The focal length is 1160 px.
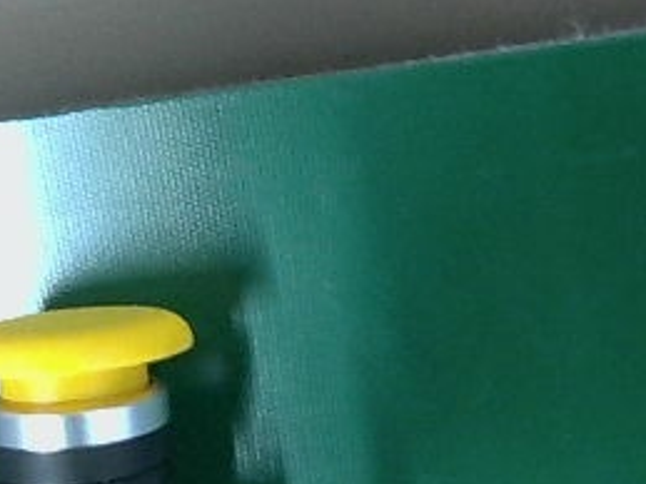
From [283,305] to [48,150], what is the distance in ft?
0.16

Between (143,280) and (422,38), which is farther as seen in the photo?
(422,38)

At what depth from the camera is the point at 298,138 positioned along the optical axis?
19.9 cm

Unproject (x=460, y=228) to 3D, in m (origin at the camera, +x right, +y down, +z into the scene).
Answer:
(0.023, -0.002, 0.195)

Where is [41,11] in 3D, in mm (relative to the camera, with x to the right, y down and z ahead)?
(-67, -55, 280)

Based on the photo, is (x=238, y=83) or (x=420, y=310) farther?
(x=238, y=83)

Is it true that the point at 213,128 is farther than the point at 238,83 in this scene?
No

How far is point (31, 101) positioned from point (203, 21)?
46 mm

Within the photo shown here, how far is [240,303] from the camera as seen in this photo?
7.97 inches

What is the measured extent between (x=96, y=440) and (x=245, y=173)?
0.170 feet

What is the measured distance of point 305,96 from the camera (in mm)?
198

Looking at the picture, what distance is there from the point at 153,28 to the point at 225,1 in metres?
0.02

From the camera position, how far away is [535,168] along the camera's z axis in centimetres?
19.2

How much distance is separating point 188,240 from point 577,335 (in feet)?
0.23

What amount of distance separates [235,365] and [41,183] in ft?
0.15

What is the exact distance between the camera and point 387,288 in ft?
0.65

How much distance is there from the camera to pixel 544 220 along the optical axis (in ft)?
0.63

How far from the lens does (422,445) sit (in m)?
0.20

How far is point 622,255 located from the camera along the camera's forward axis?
0.19m

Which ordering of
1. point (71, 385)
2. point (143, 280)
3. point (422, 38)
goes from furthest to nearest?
point (422, 38) > point (143, 280) > point (71, 385)

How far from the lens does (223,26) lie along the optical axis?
0.27m

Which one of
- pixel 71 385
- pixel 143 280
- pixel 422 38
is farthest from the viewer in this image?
pixel 422 38

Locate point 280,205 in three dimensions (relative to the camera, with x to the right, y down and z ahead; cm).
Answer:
(-0.7, -0.6, 20.0)
